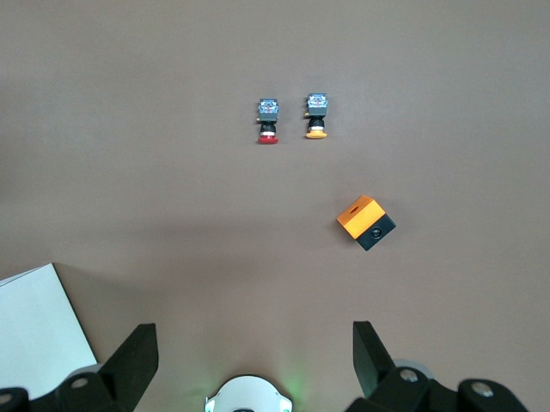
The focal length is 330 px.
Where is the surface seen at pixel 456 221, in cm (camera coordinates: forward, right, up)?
(66.5, 36.2, -2.8)

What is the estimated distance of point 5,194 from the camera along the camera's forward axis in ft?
2.153

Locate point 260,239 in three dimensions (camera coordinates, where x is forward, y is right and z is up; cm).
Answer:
(67.3, -3.3, -6.6)

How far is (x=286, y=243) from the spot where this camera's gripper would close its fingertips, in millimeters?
511

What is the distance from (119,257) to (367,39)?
647mm

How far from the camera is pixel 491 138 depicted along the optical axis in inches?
25.19

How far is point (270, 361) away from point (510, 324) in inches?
20.43

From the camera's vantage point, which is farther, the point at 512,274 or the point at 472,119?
the point at 512,274

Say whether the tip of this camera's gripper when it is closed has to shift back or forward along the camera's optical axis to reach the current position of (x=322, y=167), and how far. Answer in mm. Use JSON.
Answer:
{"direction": "forward", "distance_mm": 486}

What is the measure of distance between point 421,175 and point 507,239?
22.6cm

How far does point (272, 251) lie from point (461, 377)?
0.500 meters

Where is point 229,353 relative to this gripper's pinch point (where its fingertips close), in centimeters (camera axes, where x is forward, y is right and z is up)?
(54.8, -9.2, -25.4)

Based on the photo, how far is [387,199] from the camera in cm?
65.9

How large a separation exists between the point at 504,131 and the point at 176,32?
65.0 cm

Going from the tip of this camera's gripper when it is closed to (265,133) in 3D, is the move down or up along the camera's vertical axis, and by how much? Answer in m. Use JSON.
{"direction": "up", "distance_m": 0.196}

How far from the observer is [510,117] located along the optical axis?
2.077ft

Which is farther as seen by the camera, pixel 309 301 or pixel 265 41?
pixel 309 301

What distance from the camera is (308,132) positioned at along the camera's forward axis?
25.06 inches

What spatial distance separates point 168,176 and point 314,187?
28.8cm

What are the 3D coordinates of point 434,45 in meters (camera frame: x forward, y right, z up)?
(0.613, 0.293, 0.301)

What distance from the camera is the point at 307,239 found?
672mm

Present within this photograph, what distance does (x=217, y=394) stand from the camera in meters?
0.712

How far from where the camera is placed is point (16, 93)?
62.7 cm

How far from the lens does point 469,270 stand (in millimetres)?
682

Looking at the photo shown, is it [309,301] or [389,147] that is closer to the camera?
[389,147]
